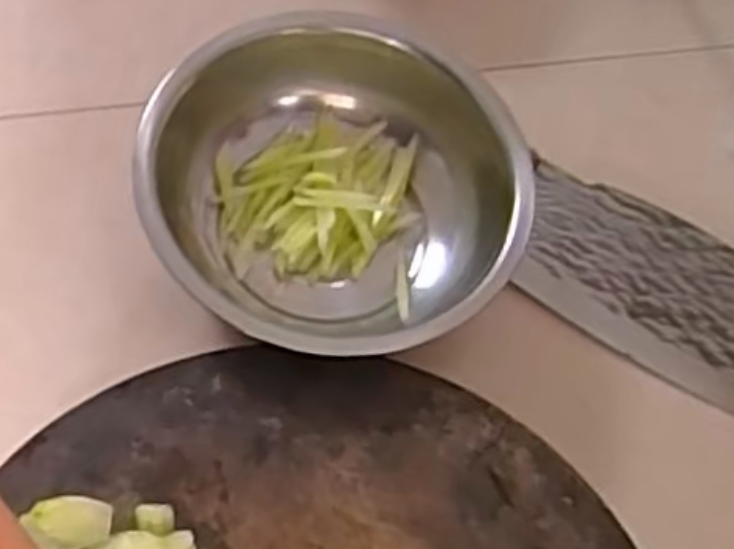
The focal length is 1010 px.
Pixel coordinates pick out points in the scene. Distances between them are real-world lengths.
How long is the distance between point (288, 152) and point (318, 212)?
42mm

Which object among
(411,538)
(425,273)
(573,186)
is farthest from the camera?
(573,186)

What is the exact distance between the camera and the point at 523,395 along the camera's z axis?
54.4 cm

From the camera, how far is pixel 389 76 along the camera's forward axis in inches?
22.16

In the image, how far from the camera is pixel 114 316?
20.68 inches

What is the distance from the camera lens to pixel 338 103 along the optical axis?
0.57m

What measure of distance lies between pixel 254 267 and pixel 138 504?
15.8 centimetres

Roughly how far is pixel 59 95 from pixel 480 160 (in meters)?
0.25

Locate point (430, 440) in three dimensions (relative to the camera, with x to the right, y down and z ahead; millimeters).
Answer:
(29, 77, 477)

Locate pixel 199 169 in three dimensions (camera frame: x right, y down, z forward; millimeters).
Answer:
(-94, -59, 562)

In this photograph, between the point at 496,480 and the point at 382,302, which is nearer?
the point at 496,480

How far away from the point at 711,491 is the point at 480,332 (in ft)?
0.45

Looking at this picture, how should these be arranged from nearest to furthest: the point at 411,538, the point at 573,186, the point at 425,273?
the point at 411,538 → the point at 425,273 → the point at 573,186

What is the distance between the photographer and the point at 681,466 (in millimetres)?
539

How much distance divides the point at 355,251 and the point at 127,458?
0.17m

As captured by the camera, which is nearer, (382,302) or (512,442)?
(512,442)

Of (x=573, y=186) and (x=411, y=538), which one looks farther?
(x=573, y=186)

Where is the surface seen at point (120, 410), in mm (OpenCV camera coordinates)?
(-114, 64, 463)

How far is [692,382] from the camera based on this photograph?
555mm

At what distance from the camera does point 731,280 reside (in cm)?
58.1

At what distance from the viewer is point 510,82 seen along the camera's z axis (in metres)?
0.64

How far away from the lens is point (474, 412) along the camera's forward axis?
0.49 metres

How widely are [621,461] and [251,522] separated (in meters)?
0.20
